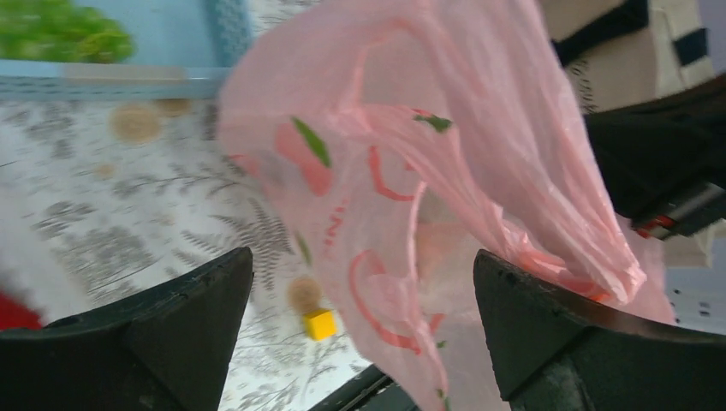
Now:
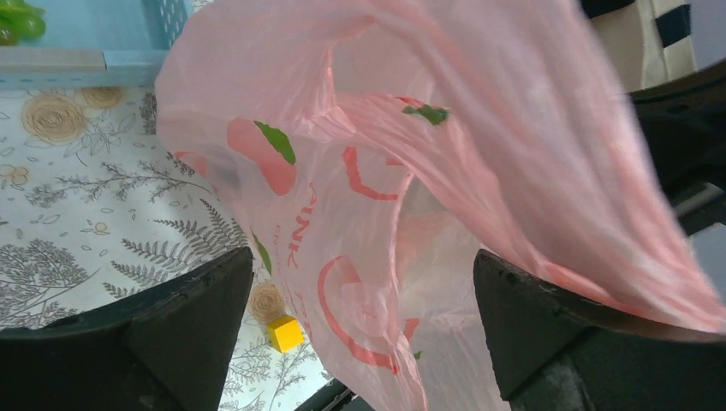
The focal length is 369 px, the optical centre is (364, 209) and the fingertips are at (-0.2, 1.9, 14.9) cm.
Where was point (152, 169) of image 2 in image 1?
[210, 171]
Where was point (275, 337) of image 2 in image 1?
[310, 327]
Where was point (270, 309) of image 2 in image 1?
[306, 301]
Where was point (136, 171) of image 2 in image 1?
[196, 172]
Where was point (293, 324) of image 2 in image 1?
[327, 316]
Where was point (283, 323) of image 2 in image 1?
[318, 314]
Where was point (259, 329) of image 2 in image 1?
[296, 319]
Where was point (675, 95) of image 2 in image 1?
[678, 105]
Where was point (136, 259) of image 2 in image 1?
[194, 247]
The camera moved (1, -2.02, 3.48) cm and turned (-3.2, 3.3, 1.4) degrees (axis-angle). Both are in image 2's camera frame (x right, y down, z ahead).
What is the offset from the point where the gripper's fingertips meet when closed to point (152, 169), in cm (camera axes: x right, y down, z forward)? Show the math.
In image 1: (210, 171)
Lens distortion: small
With the camera's turn undone = (210, 171) rotated by (3.2, -3.3, -1.4) degrees = (182, 153)
Shift in x = 182 − 152 = 30 px
Pixels from centre = 182 − 364 = -182 px
Depth = (focal length × move right − pixels from centre × move ahead) / shift = (369 × 1 − (-182) × 3.48) / 30 = (369 − (-633.36)) / 30 = 1002.36 / 30 = 33.4 cm
Right of the camera ≈ -19.4 cm
Down from the camera ≈ -3.6 cm
Offset = (right, down, depth) − fingertips = (-19.4, -3.6, 33.4) − (-0.2, 1.9, 14.9) = (-19.2, -5.5, 18.5) cm
Between the fingers? no
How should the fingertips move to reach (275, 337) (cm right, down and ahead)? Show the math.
In image 1: (310, 327)
Lens distortion: small
With the camera's turn undone = (310, 327) rotated by (3.2, -3.3, -1.4) degrees = (292, 307)
Shift in y = 307 − 337 = -30 px
Pixels from centre = 307 − 209 = 98 px
Depth = (focal length × move down − pixels from centre × move ahead) / shift = (369 × (-2.02) − 98 × 3.48) / (-30) = (-745.38 − 341.04) / (-30) = -1086.42 / (-30) = 36.2 cm
Right of the camera ≈ -8.9 cm
Down from the camera ≈ 12.7 cm
Offset = (right, down, depth) − fingertips = (-8.9, 12.7, 36.2) − (-0.2, 1.9, 14.9) = (-8.7, 10.8, 21.3) cm
Between the fingers? no
